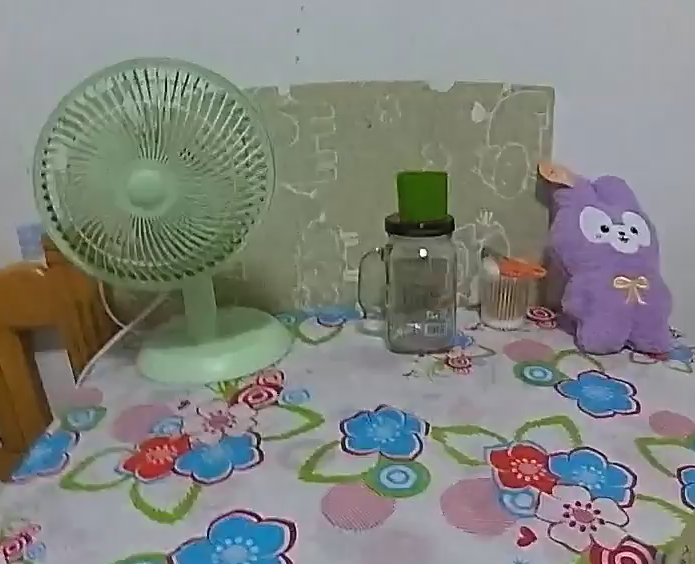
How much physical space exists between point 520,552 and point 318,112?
541mm

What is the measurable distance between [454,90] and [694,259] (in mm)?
405

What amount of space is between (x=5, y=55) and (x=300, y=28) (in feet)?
1.223

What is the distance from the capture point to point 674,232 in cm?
76.4

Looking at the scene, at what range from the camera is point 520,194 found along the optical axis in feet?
2.472

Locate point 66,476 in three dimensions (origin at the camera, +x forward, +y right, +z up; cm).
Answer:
(46.1, -23.8, -15.6)

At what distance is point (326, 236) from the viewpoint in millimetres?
768

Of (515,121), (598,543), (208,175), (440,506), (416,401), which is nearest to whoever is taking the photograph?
(598,543)

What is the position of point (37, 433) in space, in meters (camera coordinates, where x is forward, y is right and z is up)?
(0.805, -0.457, -0.207)

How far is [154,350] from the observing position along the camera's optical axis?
0.654 meters

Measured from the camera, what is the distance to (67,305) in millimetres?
738

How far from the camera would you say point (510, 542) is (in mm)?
374

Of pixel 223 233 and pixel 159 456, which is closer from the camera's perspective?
pixel 159 456

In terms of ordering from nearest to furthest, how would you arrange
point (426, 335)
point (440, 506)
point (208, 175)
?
1. point (440, 506)
2. point (208, 175)
3. point (426, 335)

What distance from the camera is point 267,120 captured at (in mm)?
723

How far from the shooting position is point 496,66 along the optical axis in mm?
704

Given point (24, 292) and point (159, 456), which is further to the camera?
point (24, 292)

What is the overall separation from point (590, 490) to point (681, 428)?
0.146 metres

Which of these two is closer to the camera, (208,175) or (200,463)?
(200,463)

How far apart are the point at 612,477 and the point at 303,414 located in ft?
0.905

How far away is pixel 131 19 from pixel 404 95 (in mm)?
338

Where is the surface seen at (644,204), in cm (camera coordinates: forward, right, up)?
(75.3, 39.2, 12.1)

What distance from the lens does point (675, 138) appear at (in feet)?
2.380
